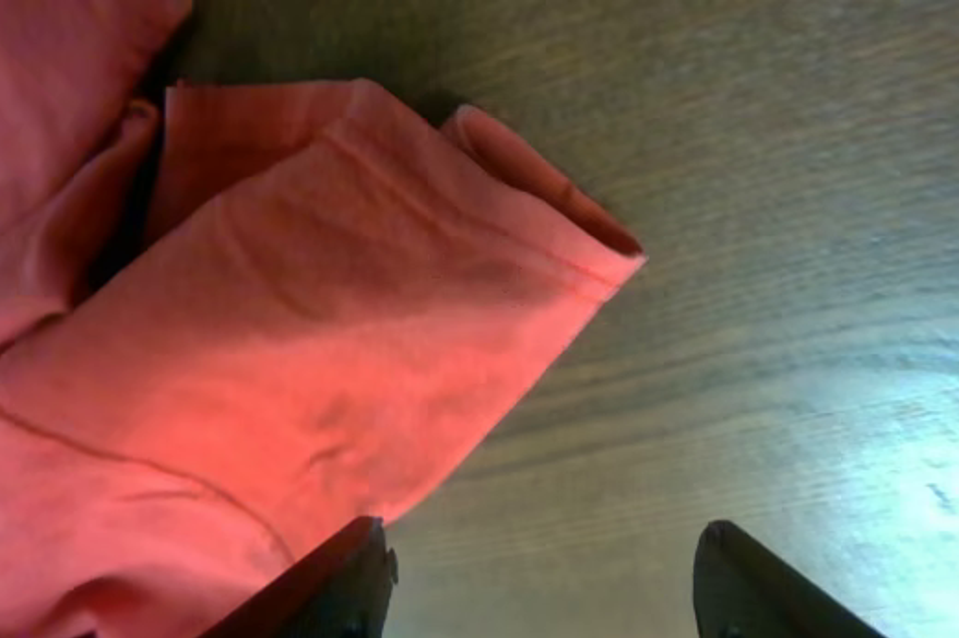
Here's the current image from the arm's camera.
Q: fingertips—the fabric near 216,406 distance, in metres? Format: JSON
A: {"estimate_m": 0.094}
